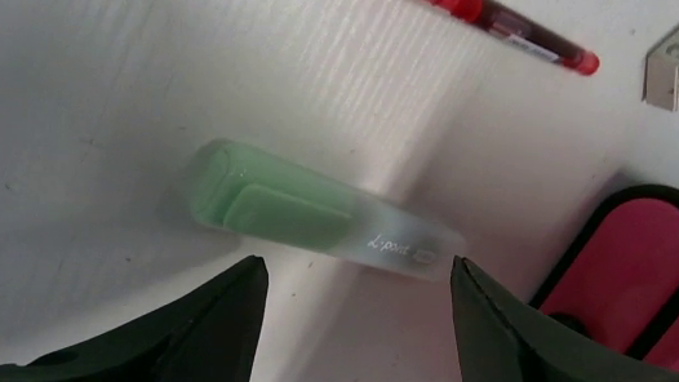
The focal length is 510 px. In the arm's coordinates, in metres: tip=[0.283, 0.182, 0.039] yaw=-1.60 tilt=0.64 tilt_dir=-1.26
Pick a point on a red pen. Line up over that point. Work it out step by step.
Red pen: pixel (469, 1)
Spot straight below the gripper: (333, 238)
Error right in the image ≈ 0.049 m
Error up in the image ≈ 0.062 m
Image right, in the arm's axes = (cos(yaw), sin(yaw)) = (cos(-1.60), sin(-1.60)) = (-0.029, -1.000)
Image up, in the arm's axes = (-sin(yaw), cos(yaw)) = (1.000, -0.029)
Move = error right × image right + error up × image up = 0.049 × (-0.029, -1.000) + 0.062 × (1.000, -0.029) = (0.061, -0.051) m
Target = tip + move = (0.283, 0.182) + (0.061, -0.051) = (0.344, 0.131) m
Distance to move = √(0.061² + (-0.051)²) = 0.080 m
Lined up to begin with (within 0.02 m)? 0.080 ≥ 0.02, so no
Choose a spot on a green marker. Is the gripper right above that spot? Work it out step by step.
Green marker: pixel (314, 221)
Spot straight below the gripper: (333, 238)
Error right in the image ≈ -0.006 m
Error up in the image ≈ 0.010 m
Image right, in the arm's axes = (cos(yaw), sin(yaw)) = (cos(-1.60), sin(-1.60)) = (-0.029, -1.000)
Image up, in the arm's axes = (-sin(yaw), cos(yaw)) = (1.000, -0.029)
Move = error right × image right + error up × image up = -0.006 × (-0.029, -1.000) + 0.010 × (1.000, -0.029) = (0.010, 0.006) m
Target = tip + move = (0.283, 0.182) + (0.010, 0.006) = (0.293, 0.188) m
Distance to move = √(0.010² + 0.006²) = 0.012 m
Lined up (within 0.02 m)? 0.012 < 0.02, so yes
